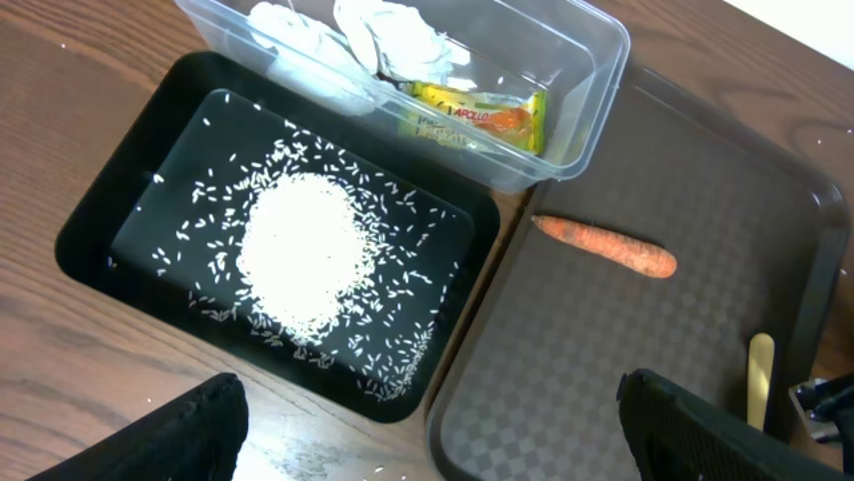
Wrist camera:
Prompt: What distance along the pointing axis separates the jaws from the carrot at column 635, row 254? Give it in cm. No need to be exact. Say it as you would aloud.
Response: Twenty-seven centimetres.

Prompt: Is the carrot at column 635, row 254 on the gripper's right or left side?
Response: Right.

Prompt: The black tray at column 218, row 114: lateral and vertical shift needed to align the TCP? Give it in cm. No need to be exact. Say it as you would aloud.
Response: Left: seventeen centimetres, up: one centimetre.

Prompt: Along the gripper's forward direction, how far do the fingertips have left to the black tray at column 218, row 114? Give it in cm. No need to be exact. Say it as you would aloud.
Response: Twenty-nine centimetres.

